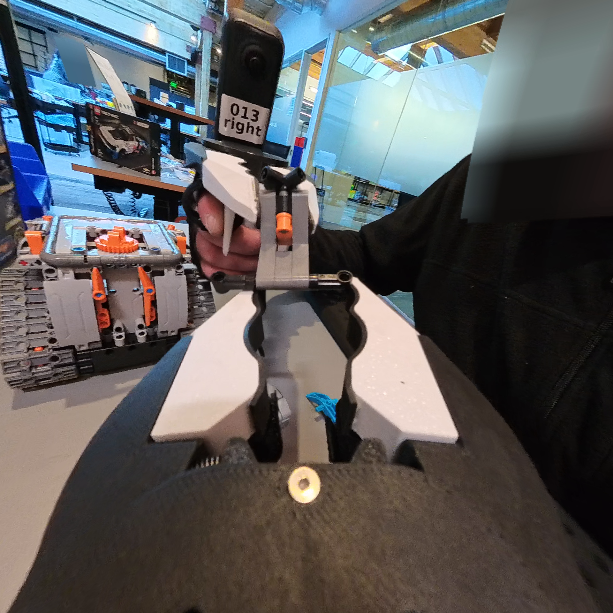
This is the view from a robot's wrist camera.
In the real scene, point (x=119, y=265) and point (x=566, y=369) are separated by 38.4 cm, point to point.
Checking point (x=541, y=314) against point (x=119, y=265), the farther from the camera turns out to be point (x=541, y=314).
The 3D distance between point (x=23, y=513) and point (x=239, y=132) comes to 30.2 cm.
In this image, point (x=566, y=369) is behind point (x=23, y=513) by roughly 7.7 cm.
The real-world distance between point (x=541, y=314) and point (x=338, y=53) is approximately 493.9 cm.
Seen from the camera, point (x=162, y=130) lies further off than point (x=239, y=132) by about 225.1 cm.
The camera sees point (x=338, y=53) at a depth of 363.7 cm.
